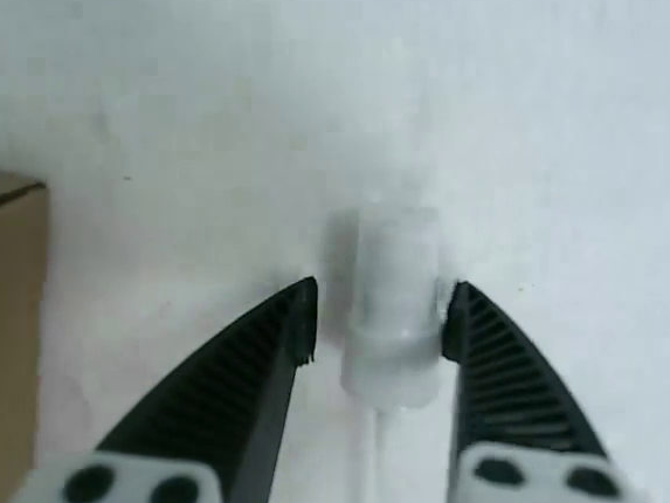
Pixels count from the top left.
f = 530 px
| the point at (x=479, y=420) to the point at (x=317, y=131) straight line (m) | 0.076 |
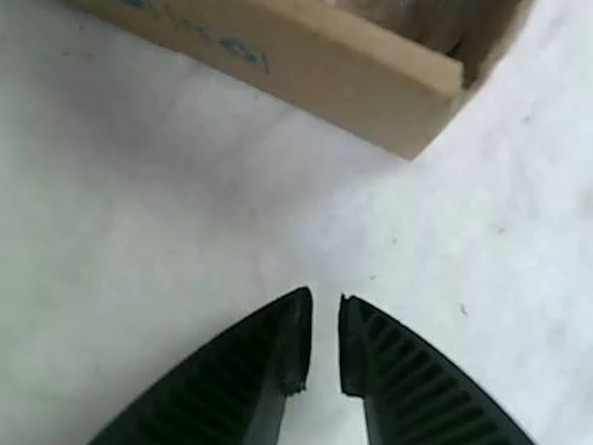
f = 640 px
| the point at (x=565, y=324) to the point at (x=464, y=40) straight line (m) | 0.063 |
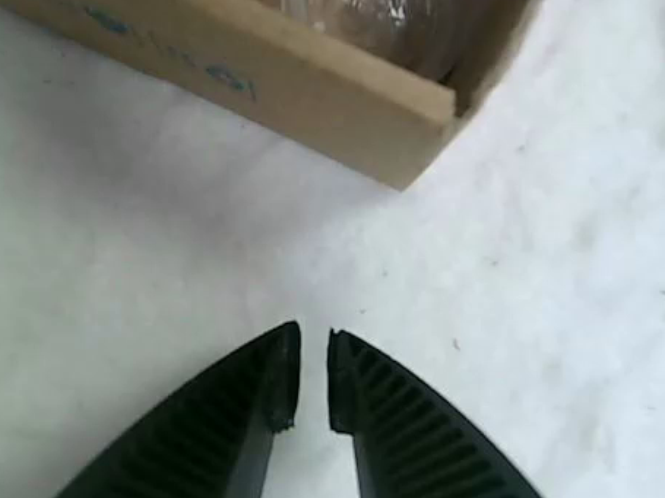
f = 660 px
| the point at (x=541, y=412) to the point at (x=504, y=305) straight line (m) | 0.023 |
